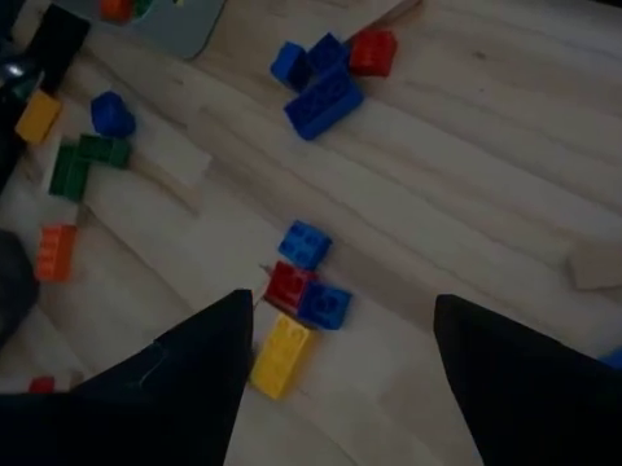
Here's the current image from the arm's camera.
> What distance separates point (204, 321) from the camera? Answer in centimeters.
8.4cm or so.
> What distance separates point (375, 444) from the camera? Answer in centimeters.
31.8cm or so.
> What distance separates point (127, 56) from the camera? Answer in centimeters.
52.2cm or so.
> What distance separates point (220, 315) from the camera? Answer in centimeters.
8.8cm or so.
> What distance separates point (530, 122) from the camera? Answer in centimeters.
31.1cm or so.
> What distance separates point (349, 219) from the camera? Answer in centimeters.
35.9cm or so.
